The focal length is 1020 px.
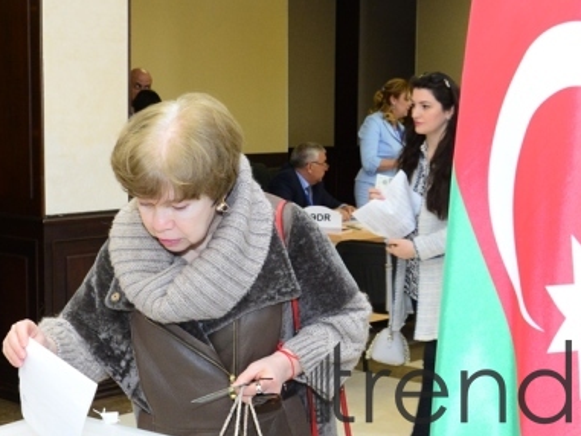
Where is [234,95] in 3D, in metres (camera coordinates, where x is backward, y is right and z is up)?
(-10.92, -0.60, 1.31)

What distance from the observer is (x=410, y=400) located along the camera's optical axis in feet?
16.5

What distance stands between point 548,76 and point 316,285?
91 centimetres

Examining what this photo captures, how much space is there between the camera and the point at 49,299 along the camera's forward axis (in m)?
4.94

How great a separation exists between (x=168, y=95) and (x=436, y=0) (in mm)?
4275

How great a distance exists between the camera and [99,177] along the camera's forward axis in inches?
201

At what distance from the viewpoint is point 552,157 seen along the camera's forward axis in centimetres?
89

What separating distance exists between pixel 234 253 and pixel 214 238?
4 cm

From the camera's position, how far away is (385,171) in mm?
7001

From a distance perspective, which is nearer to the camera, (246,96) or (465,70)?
(465,70)

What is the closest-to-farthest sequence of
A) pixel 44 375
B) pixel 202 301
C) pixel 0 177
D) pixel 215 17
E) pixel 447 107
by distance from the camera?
pixel 44 375, pixel 202 301, pixel 447 107, pixel 0 177, pixel 215 17

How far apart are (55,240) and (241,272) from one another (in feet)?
11.3

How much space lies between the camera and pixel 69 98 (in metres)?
4.90

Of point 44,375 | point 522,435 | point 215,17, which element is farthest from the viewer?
point 215,17

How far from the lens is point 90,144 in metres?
5.03

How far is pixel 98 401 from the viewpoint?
502 cm

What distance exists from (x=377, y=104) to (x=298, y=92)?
4.88 m

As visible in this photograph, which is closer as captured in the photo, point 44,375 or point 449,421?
point 449,421

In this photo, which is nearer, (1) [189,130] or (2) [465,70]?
(2) [465,70]

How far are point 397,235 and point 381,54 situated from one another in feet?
30.3

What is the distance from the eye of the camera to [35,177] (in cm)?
487

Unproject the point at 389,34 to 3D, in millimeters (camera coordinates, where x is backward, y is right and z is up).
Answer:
(-12750, 1219, 2269)

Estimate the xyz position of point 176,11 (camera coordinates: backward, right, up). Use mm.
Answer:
(-10142, -1138, 2055)
